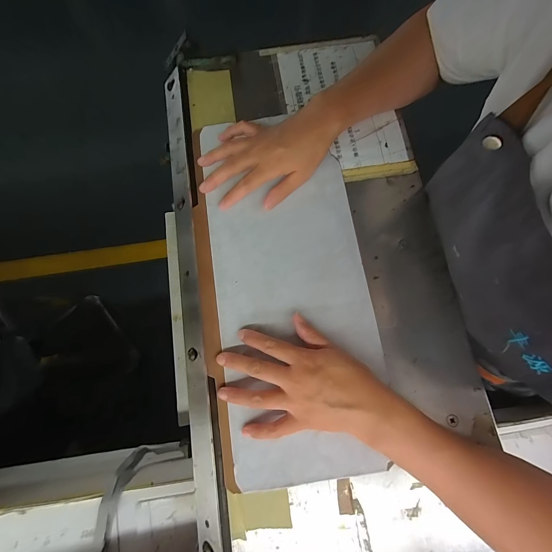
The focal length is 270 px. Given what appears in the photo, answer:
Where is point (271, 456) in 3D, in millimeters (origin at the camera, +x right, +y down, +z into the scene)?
(-5, 186, 273)

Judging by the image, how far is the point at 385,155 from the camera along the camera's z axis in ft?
1.14

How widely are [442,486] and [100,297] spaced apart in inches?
48.58

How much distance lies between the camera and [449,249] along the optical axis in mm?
289

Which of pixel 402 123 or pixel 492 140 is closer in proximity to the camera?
pixel 492 140

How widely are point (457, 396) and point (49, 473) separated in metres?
0.64

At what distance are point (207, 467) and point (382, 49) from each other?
1.701ft

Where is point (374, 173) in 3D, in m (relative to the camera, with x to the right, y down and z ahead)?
(0.127, -0.133, 0.343)

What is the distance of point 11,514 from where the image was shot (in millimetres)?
356

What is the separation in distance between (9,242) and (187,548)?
1836mm

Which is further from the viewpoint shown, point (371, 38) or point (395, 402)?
point (371, 38)

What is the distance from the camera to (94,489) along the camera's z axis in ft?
1.23

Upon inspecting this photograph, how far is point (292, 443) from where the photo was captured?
275mm

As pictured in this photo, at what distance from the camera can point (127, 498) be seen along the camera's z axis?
1.195 feet

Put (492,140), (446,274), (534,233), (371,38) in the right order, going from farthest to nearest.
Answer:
(371,38) > (446,274) > (492,140) > (534,233)

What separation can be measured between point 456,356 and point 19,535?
60.4 cm

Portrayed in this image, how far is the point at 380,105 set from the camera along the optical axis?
0.33 metres

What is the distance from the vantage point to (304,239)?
0.32 m

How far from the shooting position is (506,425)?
392mm

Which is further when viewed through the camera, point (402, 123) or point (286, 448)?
point (402, 123)

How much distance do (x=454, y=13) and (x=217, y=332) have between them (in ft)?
1.38

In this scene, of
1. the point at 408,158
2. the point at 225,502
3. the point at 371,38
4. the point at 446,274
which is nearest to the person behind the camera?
the point at 225,502

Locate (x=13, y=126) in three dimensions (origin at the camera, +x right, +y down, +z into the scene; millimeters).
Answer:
(-1420, -810, 1439)
